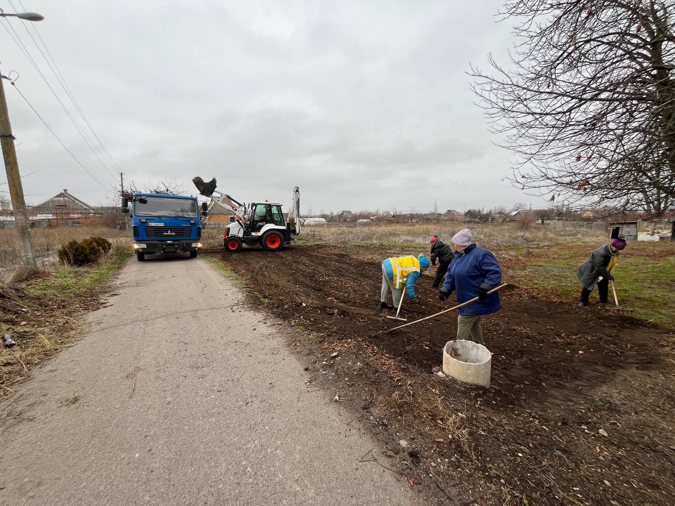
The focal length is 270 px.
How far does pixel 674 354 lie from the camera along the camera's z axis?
375cm

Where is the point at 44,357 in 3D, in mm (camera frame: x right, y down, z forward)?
(-3754, 1339, 3436)

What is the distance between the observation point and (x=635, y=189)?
14.9ft

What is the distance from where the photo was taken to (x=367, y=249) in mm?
15711

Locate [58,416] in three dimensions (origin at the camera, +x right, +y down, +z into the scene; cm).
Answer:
(-255, 149, 246)

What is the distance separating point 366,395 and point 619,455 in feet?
6.79

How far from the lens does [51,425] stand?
7.70ft

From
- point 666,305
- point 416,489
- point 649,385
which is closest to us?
point 416,489

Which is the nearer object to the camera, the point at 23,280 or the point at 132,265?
the point at 23,280

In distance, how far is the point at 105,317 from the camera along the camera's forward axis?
193 inches

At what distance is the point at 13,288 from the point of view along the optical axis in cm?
523

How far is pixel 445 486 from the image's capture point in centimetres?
186

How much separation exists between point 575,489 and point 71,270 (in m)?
11.7

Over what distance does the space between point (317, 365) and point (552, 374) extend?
2.97m

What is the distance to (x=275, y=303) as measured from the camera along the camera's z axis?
18.9 feet

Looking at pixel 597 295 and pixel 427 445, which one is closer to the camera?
pixel 427 445

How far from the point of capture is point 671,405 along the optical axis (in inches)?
109

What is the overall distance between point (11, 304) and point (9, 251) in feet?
32.1

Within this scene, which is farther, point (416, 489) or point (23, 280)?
point (23, 280)

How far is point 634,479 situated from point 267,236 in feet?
46.6

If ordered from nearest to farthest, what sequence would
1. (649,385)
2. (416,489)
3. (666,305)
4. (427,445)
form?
(416,489)
(427,445)
(649,385)
(666,305)

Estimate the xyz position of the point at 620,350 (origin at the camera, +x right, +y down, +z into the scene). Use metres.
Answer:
(4.24, 1.46, 4.03)

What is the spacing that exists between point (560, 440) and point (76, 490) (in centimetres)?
368
